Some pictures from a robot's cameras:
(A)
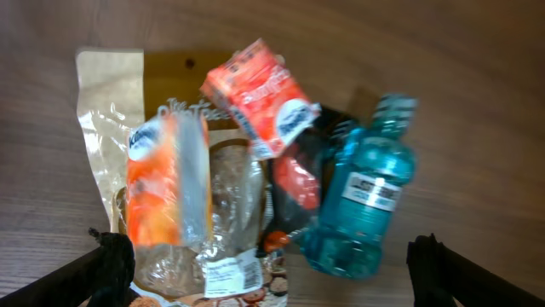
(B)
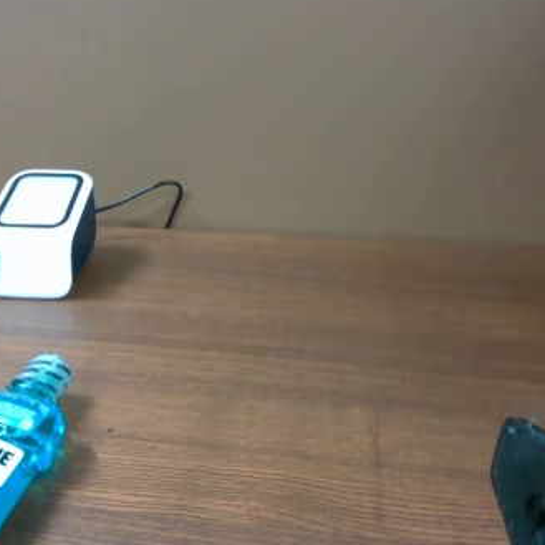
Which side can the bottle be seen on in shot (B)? left
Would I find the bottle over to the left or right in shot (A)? right
